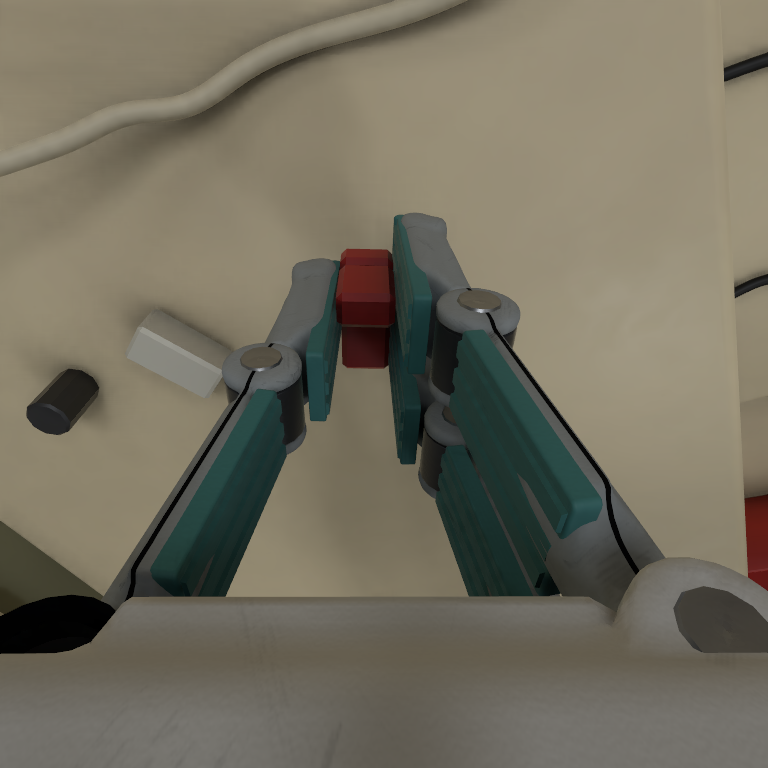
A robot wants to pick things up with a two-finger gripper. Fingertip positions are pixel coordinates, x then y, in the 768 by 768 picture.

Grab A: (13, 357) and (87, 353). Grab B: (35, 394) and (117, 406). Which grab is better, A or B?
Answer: B

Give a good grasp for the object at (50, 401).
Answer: [[29, 361], [115, 417]]

